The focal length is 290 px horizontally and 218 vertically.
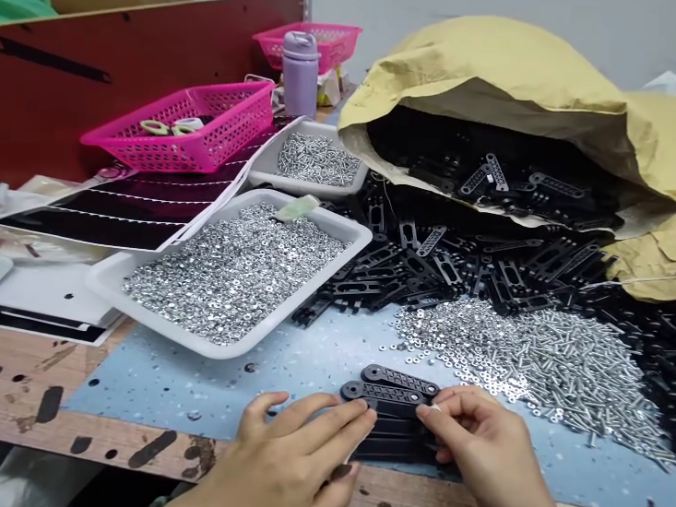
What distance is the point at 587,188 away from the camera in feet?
1.360

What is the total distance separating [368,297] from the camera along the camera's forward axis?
337 millimetres

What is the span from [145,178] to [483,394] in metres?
0.553

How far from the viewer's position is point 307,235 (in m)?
0.397

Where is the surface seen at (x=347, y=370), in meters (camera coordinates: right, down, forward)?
(0.009, 0.158, 0.276)

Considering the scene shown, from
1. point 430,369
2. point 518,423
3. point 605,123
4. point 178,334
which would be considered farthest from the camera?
point 605,123

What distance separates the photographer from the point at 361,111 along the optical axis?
0.346 meters

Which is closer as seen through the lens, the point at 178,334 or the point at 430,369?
the point at 178,334

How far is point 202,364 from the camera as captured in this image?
27.2 cm

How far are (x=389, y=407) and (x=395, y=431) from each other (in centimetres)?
2.8

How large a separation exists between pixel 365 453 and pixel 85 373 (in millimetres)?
263

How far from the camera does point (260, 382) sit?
0.261m

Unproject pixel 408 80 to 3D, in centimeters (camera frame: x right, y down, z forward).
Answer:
(8.5, -27.0, 37.6)

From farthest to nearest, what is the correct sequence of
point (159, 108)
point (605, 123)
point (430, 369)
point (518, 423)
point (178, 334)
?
point (159, 108), point (605, 123), point (430, 369), point (178, 334), point (518, 423)

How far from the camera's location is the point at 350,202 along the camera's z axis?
0.405 meters

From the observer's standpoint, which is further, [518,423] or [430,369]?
[430,369]

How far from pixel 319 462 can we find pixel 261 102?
0.592 meters

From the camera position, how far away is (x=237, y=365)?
0.271 metres

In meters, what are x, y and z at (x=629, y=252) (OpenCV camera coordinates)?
(0.387, -0.001, 0.365)

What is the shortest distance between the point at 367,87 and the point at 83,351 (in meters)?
0.466

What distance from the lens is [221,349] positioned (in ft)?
0.750

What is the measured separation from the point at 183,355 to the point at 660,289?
537 millimetres
